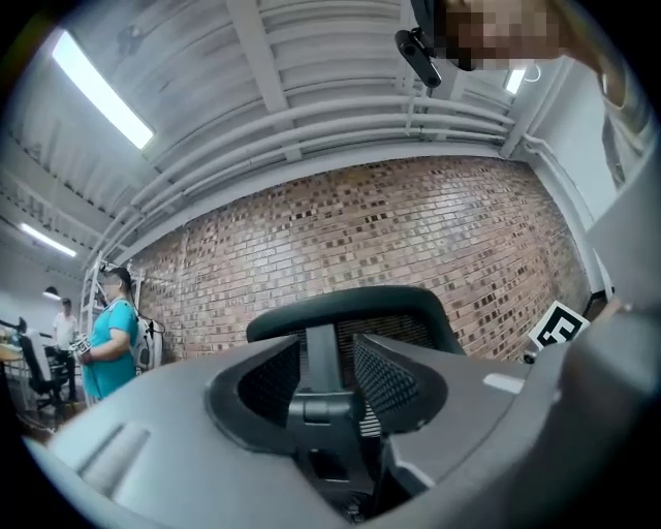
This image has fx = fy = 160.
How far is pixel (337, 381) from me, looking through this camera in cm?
Approximately 12.3 cm.
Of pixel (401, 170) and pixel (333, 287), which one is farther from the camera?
Pixel (401, 170).
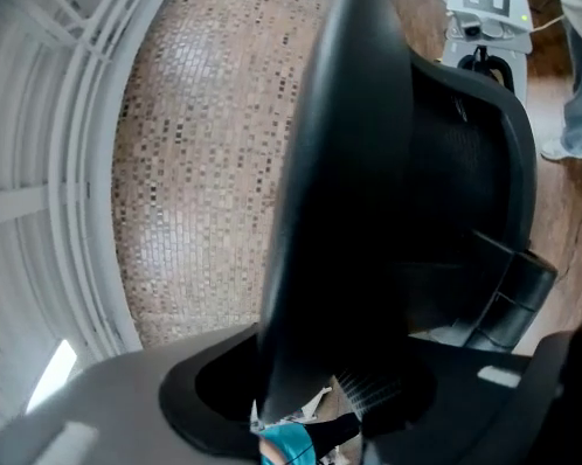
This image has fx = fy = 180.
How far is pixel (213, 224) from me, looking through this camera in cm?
Approximately 148.6 cm.
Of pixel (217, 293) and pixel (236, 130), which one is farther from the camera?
Pixel (217, 293).
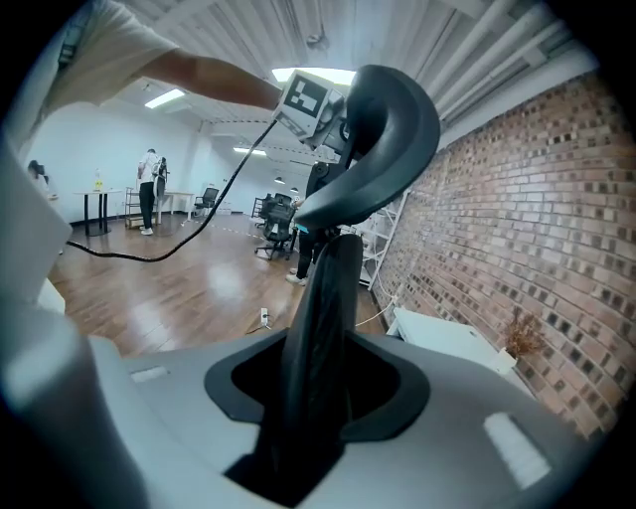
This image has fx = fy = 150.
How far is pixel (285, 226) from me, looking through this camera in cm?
Approximately 261.5 cm.
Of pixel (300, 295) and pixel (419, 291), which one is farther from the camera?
Pixel (300, 295).
